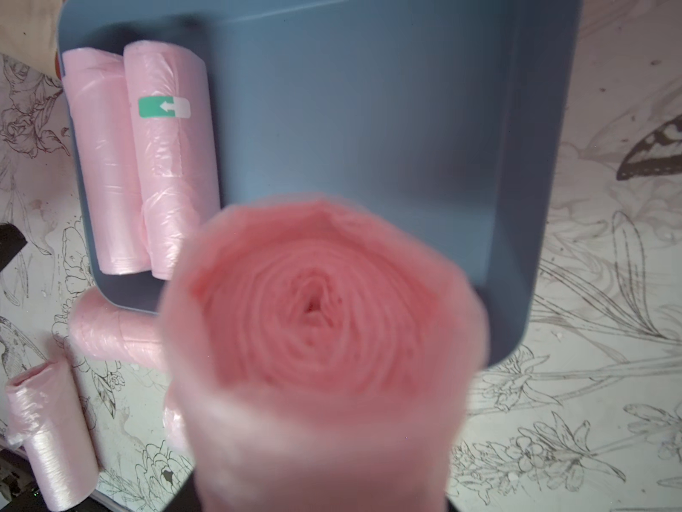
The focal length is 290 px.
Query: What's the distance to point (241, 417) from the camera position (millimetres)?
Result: Estimated at 58 millimetres.
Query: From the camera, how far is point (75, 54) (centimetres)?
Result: Roughly 15.0 centimetres from the viewpoint.
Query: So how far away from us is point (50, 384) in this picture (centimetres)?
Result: The camera is 25.2 centimetres from point (50, 384).
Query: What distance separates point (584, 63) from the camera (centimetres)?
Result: The depth is 14.7 centimetres.
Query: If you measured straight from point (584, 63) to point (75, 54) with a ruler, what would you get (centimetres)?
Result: The distance is about 27.0 centimetres.
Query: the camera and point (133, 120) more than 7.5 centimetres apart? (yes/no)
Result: Yes.
